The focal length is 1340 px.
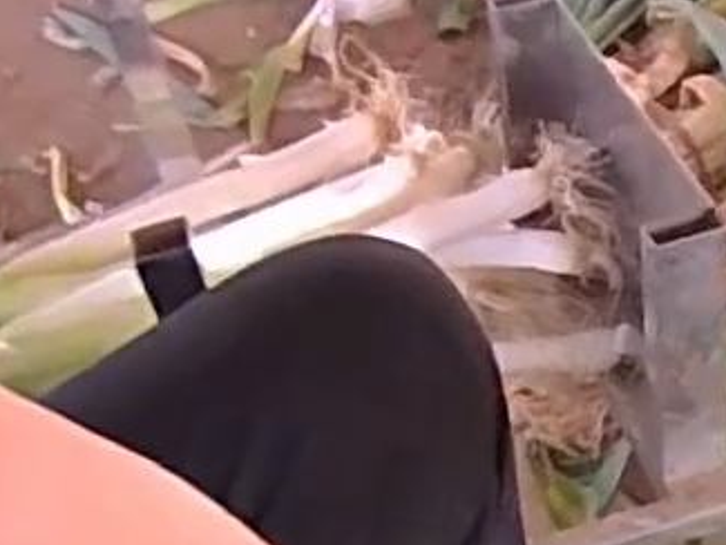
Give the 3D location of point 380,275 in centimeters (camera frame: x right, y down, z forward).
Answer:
(0.8, 0.2, 51.8)

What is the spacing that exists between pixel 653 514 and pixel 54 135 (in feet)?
3.128

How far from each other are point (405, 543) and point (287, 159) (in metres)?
0.405

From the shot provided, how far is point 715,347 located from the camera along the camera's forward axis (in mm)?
665

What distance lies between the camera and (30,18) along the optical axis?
1.683m

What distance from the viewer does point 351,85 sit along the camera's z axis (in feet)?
2.953

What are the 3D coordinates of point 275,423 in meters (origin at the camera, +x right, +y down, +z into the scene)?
(-0.033, 0.059, 0.528)

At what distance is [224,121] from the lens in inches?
57.32

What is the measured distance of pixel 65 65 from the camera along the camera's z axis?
155.6 centimetres

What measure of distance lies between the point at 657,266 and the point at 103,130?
0.948m

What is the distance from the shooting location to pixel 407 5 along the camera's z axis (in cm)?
154.1

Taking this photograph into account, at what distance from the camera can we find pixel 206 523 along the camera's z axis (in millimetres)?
327

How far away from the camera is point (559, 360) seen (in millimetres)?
798

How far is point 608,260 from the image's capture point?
0.795 metres

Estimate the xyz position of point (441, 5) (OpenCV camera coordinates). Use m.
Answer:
(0.090, -0.296, 1.503)
